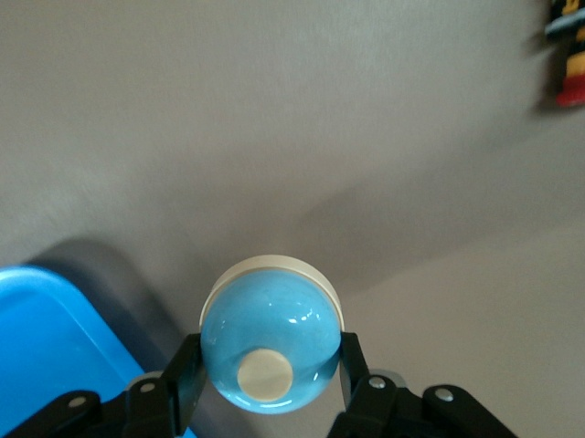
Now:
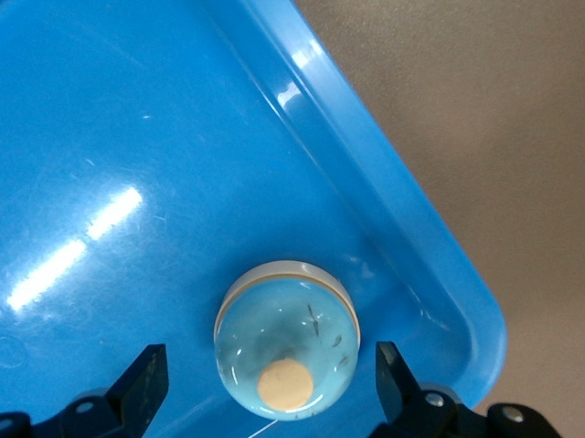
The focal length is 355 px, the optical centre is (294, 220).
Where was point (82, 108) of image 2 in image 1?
[27, 376]
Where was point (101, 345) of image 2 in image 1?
out of view
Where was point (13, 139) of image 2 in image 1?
out of view
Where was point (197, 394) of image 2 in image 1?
out of view
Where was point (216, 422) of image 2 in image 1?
out of view
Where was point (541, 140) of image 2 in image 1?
[307, 412]
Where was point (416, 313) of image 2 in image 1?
out of view
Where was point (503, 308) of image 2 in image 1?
out of view
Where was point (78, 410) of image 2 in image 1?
on the gripper
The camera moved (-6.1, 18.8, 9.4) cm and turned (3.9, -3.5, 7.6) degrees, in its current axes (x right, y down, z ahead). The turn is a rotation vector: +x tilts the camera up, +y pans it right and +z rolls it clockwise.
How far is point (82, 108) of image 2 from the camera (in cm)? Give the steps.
Same point in image 1: (27, 376)
Lens distortion: small
Without the rotation = (27, 376) rotated by (-3.9, 3.5, -7.6) degrees = (75, 431)
Parallax in y = 431 - 108 = 323 px
Pixels from centre = 431 - 220 = 211 px
Depth = (focal length · move down - pixels from centre · move ahead) / parallax = (355 · 18.8 - 211 · 9.4) / 323 = (6674 - 1983.4) / 323 = 4690.6 / 323 = 14.5 cm
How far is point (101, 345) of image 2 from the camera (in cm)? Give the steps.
Same point in image 1: out of view, so can't triangulate
Estimated depth ≈ 16.4 cm
